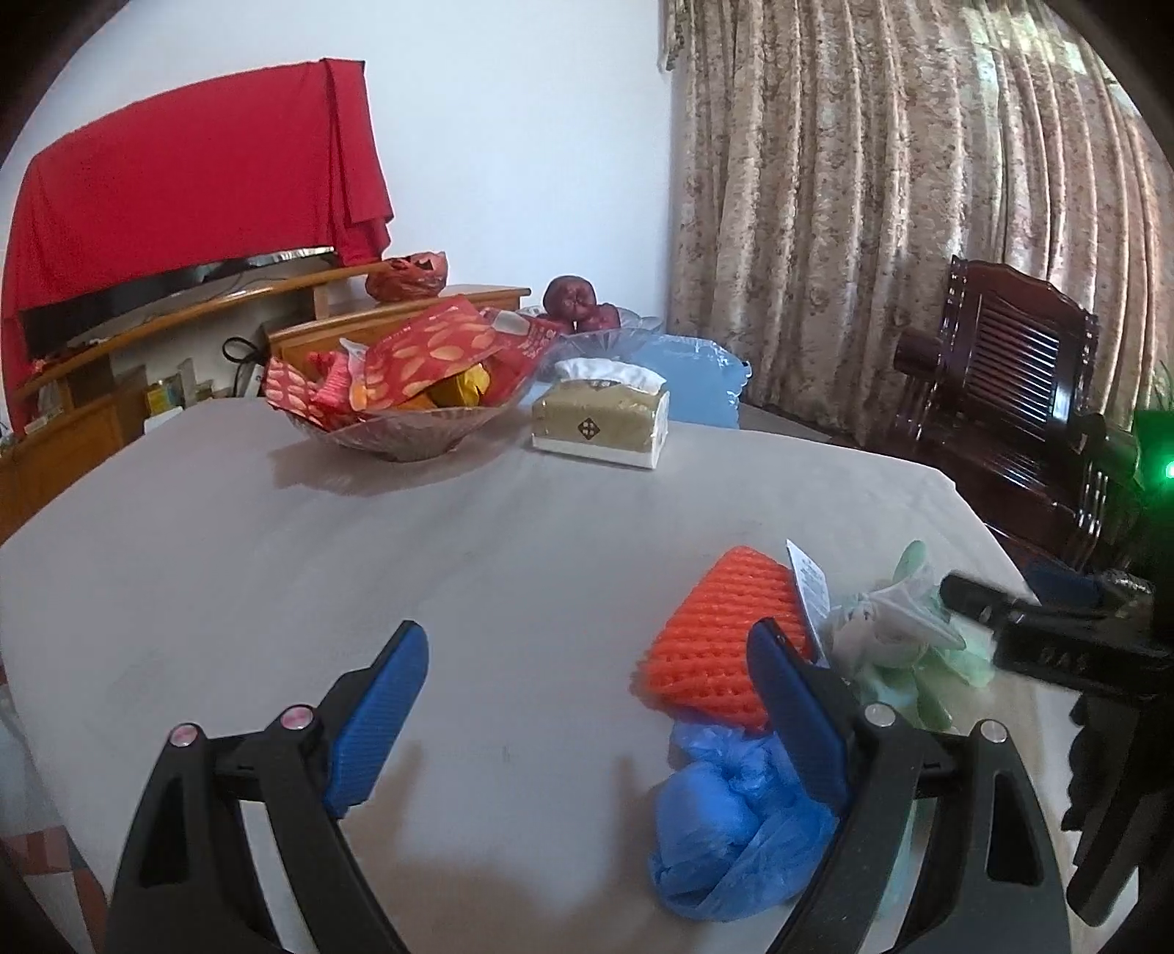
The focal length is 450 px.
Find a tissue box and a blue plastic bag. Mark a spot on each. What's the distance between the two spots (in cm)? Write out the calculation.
Tissue box: pixel (609, 422), depth ≈ 39.2 cm
Blue plastic bag: pixel (743, 839), depth ≈ 11.1 cm
Gap in the image plane ≈ 18.4 cm
Depth gap = 39.2 - 11.1 = 28.1 cm
Total distance = sqrt(gap in the image plane^2 + depth gap^2) = sqrt(18.4^2 + 28.1^2) = 33.6 cm
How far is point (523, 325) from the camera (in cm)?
45.2
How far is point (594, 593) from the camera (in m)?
0.27
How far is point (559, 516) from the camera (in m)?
0.34
